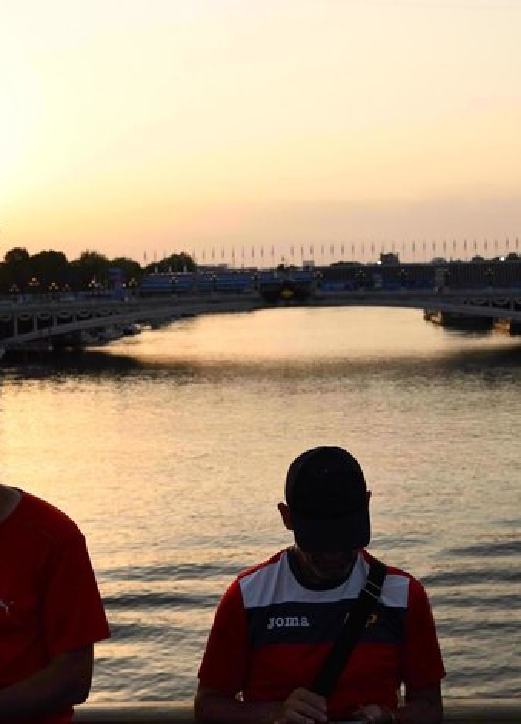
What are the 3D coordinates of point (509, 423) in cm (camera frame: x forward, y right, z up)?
(5028, 1017, -252)

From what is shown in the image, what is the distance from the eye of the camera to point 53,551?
3.72 metres

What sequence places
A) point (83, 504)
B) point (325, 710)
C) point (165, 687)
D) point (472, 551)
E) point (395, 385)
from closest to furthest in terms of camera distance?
point (325, 710)
point (165, 687)
point (472, 551)
point (83, 504)
point (395, 385)

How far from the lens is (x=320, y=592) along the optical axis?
3505 millimetres

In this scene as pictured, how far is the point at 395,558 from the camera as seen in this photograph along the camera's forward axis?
87.0ft

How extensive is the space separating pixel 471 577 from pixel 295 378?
51.9m

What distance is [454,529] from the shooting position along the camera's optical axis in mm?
29665

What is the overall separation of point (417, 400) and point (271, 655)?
192 feet

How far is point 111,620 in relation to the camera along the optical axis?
22.6 metres

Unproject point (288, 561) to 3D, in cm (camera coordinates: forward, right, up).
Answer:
(356, 8, -57)

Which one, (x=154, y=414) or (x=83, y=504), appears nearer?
(x=83, y=504)

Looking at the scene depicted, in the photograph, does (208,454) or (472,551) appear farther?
(208,454)

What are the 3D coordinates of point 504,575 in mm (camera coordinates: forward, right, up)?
(24786, 4903, -4288)

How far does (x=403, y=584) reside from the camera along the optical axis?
3.52 meters

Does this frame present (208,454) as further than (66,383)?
No

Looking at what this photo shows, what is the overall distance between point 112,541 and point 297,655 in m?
26.9

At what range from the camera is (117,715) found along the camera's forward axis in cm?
414

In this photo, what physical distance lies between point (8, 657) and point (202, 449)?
139 ft

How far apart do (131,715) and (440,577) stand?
21329mm

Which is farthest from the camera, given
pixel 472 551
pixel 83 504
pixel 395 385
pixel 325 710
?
pixel 395 385

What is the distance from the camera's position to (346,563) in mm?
3451

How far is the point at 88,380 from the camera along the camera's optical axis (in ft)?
257

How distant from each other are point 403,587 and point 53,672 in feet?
3.49
